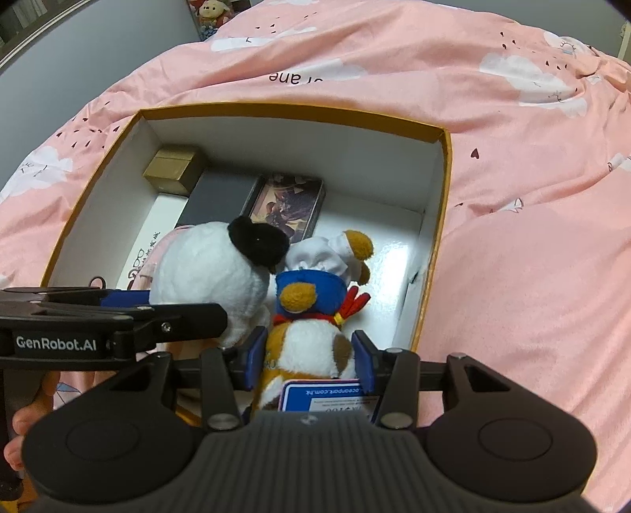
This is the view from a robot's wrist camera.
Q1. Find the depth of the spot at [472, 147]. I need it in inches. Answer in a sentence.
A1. Relative to the camera, the spot at [472, 147] sits at a depth of 10.8 in.

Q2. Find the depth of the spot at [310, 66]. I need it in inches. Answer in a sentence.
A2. Relative to the camera, the spot at [310, 66] sits at a depth of 14.5 in.

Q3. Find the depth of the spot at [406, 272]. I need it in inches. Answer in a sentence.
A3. Relative to the camera, the spot at [406, 272] sits at a depth of 9.7 in.

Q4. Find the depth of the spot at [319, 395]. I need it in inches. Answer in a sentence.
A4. Relative to the camera, the spot at [319, 395] sits at a depth of 4.4 in.

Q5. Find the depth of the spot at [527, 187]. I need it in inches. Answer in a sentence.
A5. Relative to the camera, the spot at [527, 187] sits at a depth of 9.7 in.

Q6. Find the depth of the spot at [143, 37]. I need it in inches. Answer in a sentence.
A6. Relative to the camera, the spot at [143, 37] sits at a depth of 41.5 in.

